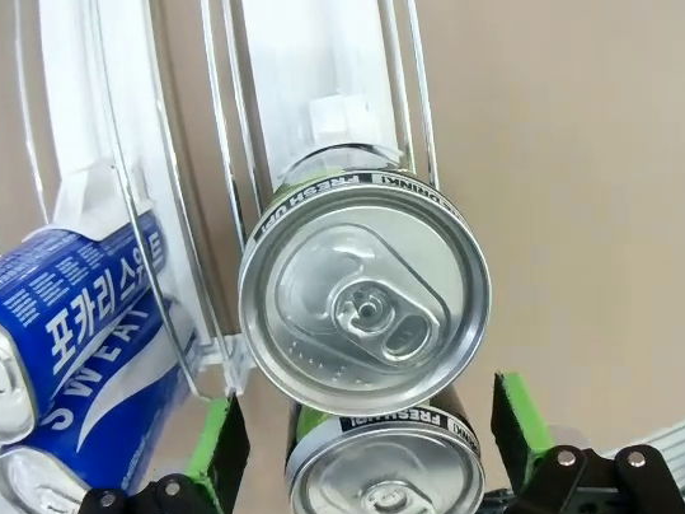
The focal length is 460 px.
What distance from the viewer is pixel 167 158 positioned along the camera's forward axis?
22.0cm

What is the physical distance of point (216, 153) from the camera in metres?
0.225

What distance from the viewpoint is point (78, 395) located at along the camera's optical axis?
0.465 ft

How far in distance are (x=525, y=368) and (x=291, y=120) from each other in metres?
0.206

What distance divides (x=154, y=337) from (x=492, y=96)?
207 millimetres

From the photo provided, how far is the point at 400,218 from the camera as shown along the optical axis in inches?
4.41

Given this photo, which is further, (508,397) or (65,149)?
(65,149)

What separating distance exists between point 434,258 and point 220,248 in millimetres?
154

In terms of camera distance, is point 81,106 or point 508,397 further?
point 81,106

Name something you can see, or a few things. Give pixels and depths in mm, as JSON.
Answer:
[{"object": "white pusher block", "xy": [334, 112], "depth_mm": 219}]

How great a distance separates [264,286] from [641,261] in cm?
25.5

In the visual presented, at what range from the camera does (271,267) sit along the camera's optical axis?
114mm

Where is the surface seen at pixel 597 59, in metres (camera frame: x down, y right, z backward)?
(-0.112, 0.145, -0.217)

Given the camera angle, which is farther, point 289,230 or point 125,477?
point 125,477

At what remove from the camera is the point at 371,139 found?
22.3 cm

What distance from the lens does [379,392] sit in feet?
0.382

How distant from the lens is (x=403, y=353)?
4.56 inches

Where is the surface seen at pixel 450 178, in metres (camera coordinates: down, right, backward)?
(-0.041, 0.057, -0.236)
